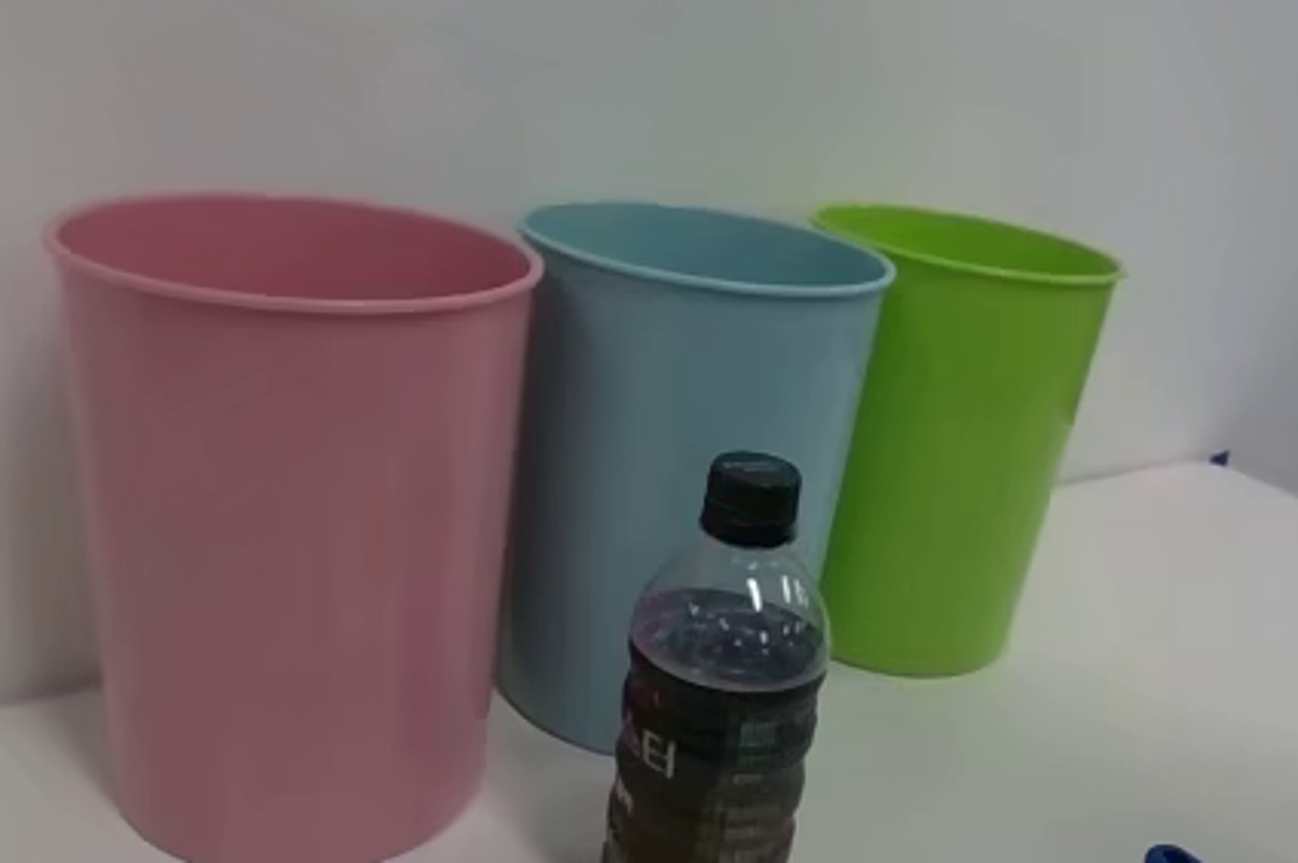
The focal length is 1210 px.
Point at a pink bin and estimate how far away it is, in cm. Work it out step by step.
Pixel: (292, 515)
Edge pixels: (90, 535), (503, 535)
Size in pixels = 503 - 90 = 413 px
Real size ≈ 14.3 cm
Distance = focal length * real size / size in pixels = 1210 * 14.3 / 413 = 41.9 cm
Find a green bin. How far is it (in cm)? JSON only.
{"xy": [959, 429], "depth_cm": 59.4}
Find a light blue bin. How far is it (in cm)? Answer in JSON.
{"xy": [671, 442], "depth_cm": 48.5}
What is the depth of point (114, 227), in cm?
43.3
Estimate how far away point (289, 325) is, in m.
0.358
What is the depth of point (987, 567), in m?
0.637
